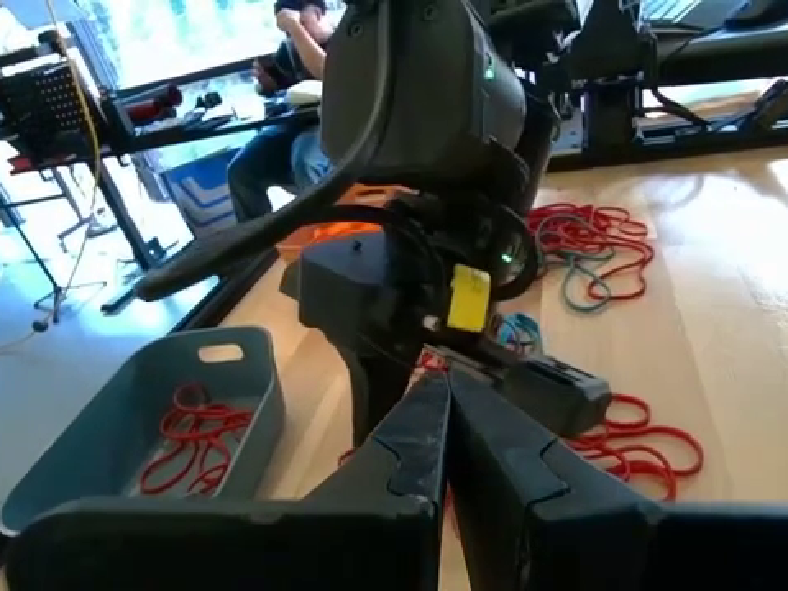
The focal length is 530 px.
> As the image shows it, is the slate blue basket at <94, 460> left or right of the yellow tag at <467, 319>?
(A) right
(B) left
(B)
> With respect to the picture, does the slate blue basket at <94, 460> head down or up to reach the yellow tag at <467, 319>?
(A) down
(B) up
(B)
> Would moving the gripper ahead by 3 in leave its fingertips short of the yellow tag at <467, 319>?
(A) No
(B) Yes
(B)
